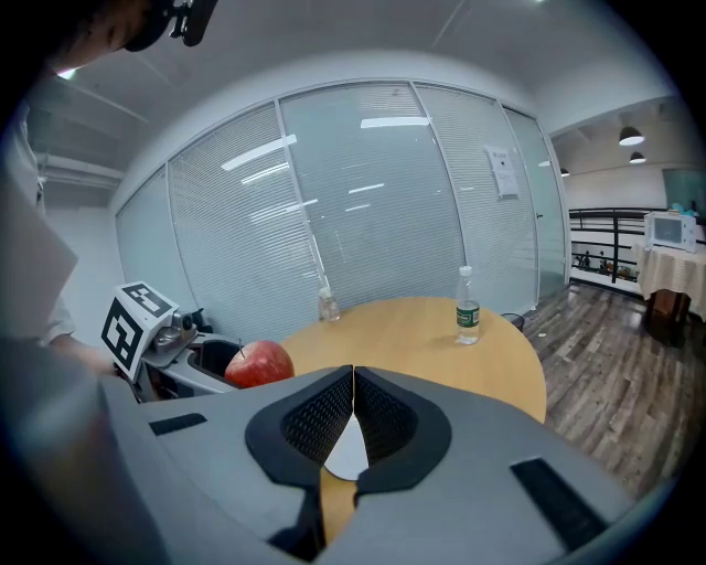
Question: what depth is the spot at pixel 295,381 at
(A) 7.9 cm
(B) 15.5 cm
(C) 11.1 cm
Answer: (A) 7.9 cm

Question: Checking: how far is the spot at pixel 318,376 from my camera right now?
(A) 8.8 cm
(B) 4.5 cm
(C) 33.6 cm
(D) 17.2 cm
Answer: (A) 8.8 cm

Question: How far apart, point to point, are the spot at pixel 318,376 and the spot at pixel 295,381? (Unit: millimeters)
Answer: 14 mm.

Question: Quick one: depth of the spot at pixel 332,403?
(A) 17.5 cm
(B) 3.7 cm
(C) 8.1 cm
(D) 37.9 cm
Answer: (C) 8.1 cm

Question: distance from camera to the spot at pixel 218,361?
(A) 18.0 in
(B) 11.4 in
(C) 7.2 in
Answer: (C) 7.2 in

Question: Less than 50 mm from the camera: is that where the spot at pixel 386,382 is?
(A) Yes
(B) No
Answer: (B) No

